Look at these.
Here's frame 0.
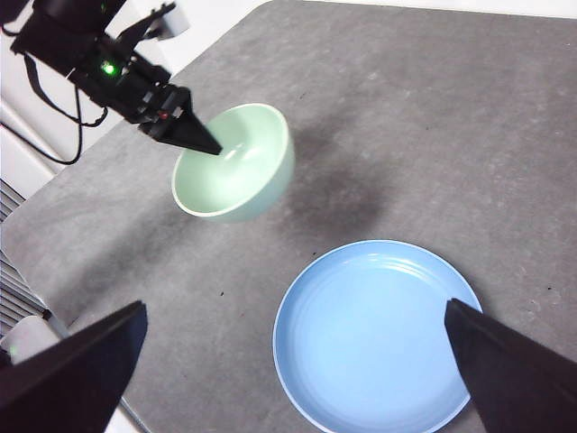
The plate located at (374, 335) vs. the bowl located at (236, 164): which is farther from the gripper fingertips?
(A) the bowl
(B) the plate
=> (A) the bowl
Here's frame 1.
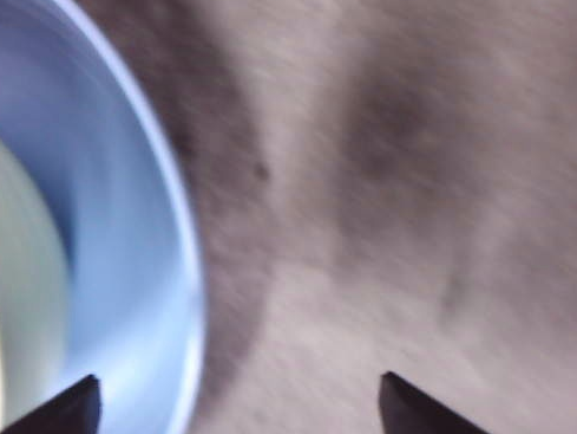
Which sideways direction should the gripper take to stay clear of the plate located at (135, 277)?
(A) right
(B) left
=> (A) right
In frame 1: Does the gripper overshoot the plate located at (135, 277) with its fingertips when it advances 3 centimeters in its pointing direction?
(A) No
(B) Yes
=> (A) No
